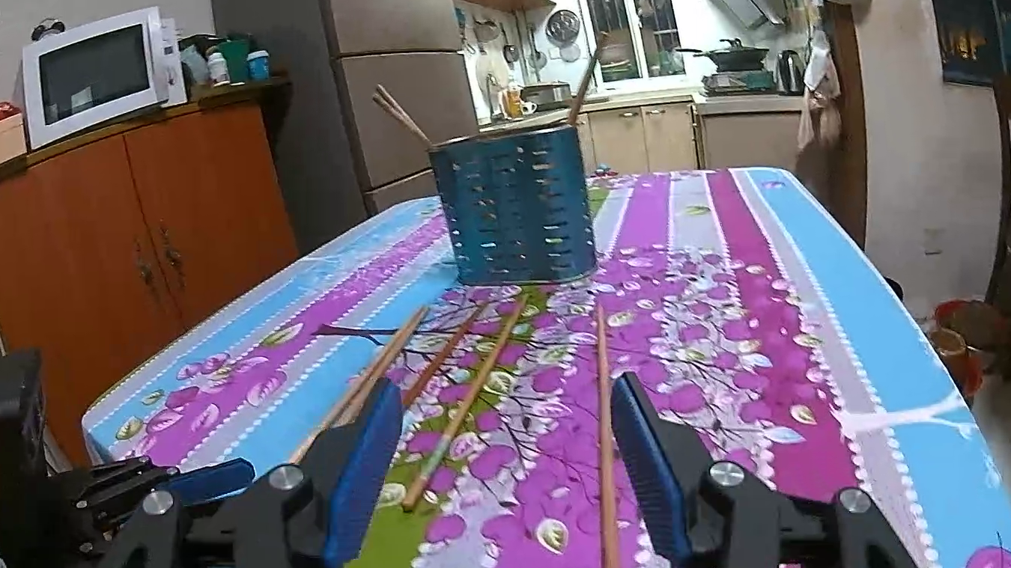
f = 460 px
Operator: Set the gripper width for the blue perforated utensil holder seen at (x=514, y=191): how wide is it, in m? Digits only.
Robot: 0.135
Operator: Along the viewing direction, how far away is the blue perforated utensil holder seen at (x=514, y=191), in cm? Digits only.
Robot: 39.9
